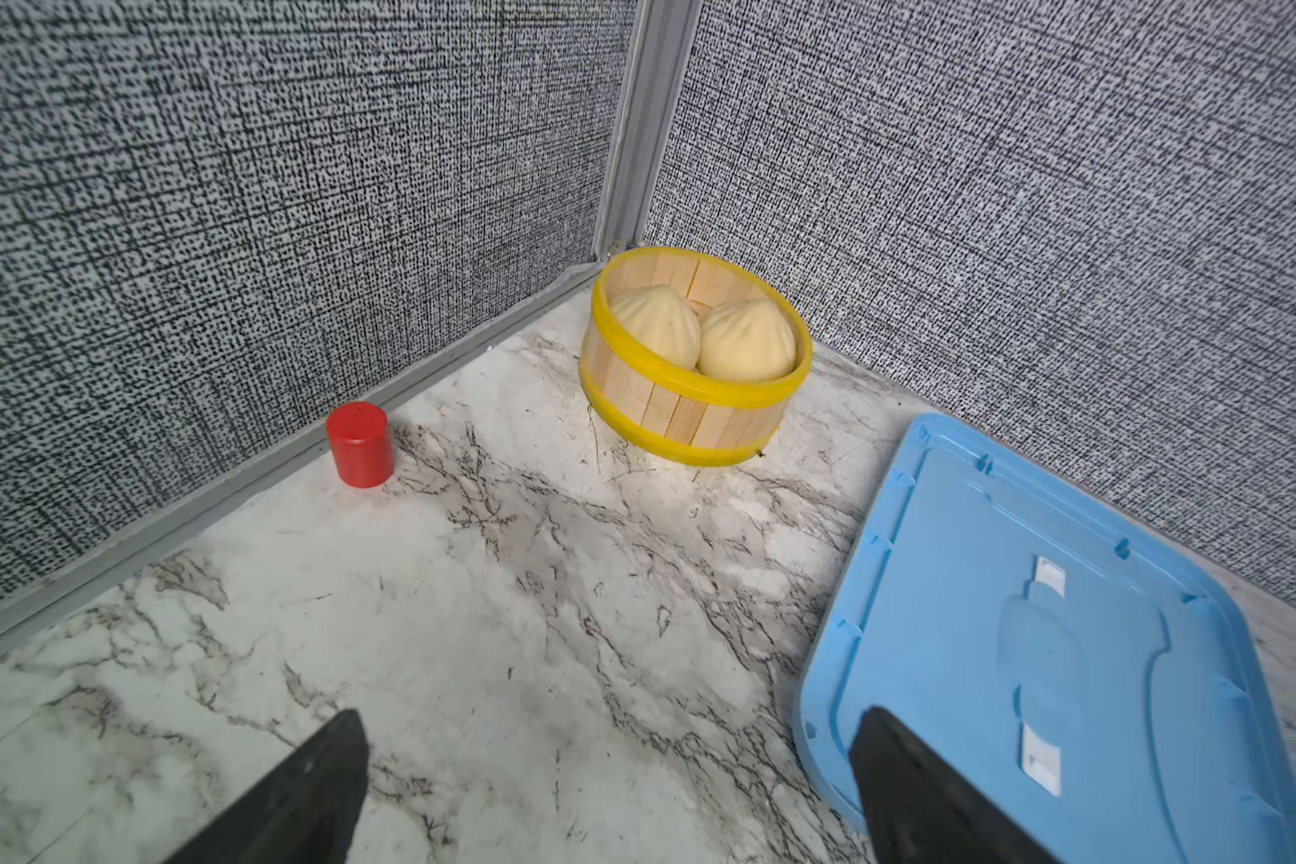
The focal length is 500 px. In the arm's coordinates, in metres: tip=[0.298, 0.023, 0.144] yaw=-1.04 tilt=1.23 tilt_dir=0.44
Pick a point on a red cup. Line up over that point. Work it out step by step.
Red cup: at (357, 426)
Going straight down, the gripper lands at: (522, 849)
Offset right in the picture ≈ -0.107 m
Offset up in the picture ≈ 0.161 m
Picture right, in the arm's axes = (cos(yaw), sin(yaw)) = (cos(-1.04), sin(-1.04)) = (0.506, -0.862)
Picture up, in the arm's axes = (-sin(yaw), cos(yaw)) = (0.862, 0.506)
Move = offset right × picture right + offset up × picture up = -0.107 × (0.506, -0.862) + 0.161 × (0.862, 0.506) = (0.085, 0.174) m
Goal = tip + move = (0.298, 0.023) + (0.085, 0.174) = (0.383, 0.197) m
Distance to move = √(0.085² + 0.174²) = 0.194 m
Lined up already (within 0.02 m)? 0.194 ≥ 0.02, so no
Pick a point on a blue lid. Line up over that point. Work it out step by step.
Blue lid: at (1042, 638)
Going straight down, the gripper lands at: (522, 849)
Offset right in the picture ≈ 0.310 m
Offset up in the picture ≈ 0.102 m
Picture right, in the arm's axes = (cos(yaw), sin(yaw)) = (cos(-1.04), sin(-1.04)) = (0.506, -0.862)
Picture up, in the arm's axes = (-sin(yaw), cos(yaw)) = (0.862, 0.506)
Move = offset right × picture right + offset up × picture up = 0.310 × (0.506, -0.862) + 0.102 × (0.862, 0.506) = (0.245, -0.216) m
Goal = tip + move = (0.298, 0.023) + (0.245, -0.216) = (0.543, -0.193) m
Distance to move = √(0.245² + (-0.216)²) = 0.327 m
Lined up already (within 0.02 m)? 0.327 ≥ 0.02, so no
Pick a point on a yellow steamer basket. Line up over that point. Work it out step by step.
Yellow steamer basket: at (697, 420)
Going straight down, the gripper lands at: (522, 849)
Offset right in the picture ≈ 0.087 m
Offset up in the picture ≈ 0.205 m
Picture right, in the arm's axes = (cos(yaw), sin(yaw)) = (cos(-1.04), sin(-1.04)) = (0.506, -0.862)
Picture up, in the arm's axes = (-sin(yaw), cos(yaw)) = (0.862, 0.506)
Move = offset right × picture right + offset up × picture up = 0.087 × (0.506, -0.862) + 0.205 × (0.862, 0.506) = (0.221, 0.029) m
Goal = tip + move = (0.298, 0.023) + (0.221, 0.029) = (0.519, 0.052) m
Distance to move = √(0.221² + 0.029²) = 0.223 m
Lined up already (within 0.02 m)? 0.223 ≥ 0.02, so no
